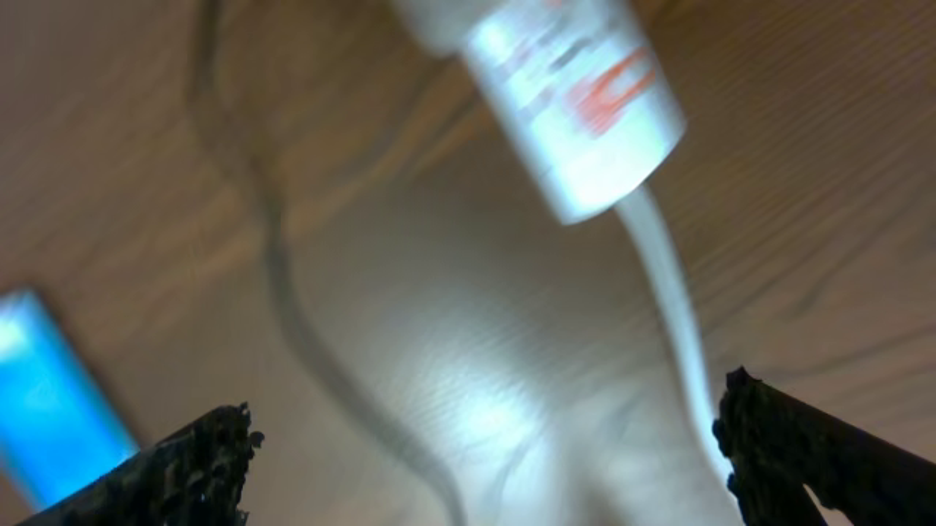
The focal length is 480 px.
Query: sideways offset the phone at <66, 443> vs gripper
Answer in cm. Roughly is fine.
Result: Left 25 cm.
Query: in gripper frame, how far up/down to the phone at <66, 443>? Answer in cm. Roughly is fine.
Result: Down 15 cm.
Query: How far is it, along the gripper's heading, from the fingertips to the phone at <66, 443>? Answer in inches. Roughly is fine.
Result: About 6 in.
